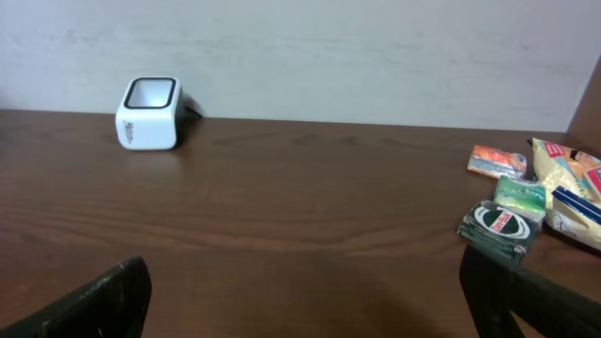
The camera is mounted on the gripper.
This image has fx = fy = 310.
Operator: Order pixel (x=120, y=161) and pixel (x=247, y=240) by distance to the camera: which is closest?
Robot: It looks like pixel (x=247, y=240) is nearer.
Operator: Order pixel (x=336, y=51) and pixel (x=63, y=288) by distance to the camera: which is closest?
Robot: It looks like pixel (x=63, y=288) is nearer.
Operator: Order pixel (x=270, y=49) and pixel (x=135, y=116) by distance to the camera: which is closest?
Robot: It looks like pixel (x=135, y=116) is nearer.
